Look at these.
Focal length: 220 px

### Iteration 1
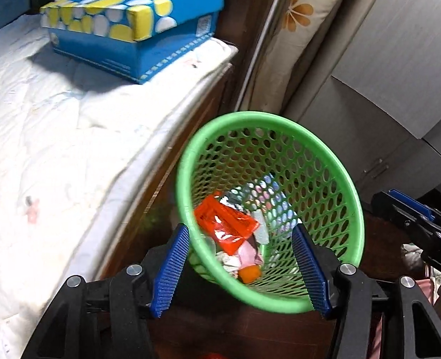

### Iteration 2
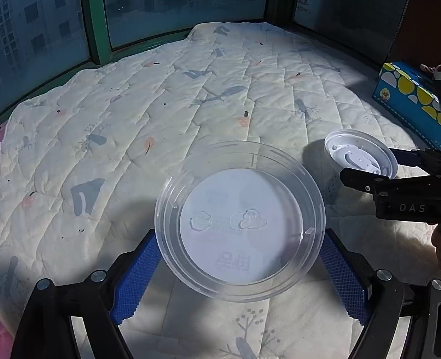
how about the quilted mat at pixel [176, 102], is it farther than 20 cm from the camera yep
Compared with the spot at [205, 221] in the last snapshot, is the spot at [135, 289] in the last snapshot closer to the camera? yep
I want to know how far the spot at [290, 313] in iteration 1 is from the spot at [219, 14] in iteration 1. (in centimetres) 39.5
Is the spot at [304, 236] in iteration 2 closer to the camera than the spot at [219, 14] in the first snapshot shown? yep
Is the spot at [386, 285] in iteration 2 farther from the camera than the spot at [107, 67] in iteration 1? nope
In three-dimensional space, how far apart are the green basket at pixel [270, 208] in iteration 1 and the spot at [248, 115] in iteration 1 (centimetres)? 23.4
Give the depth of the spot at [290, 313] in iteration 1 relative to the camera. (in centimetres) 18.3
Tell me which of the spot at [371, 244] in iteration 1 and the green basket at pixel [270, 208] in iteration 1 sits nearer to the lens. green basket at pixel [270, 208] in iteration 1
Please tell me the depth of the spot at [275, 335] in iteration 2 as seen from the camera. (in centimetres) 13.4
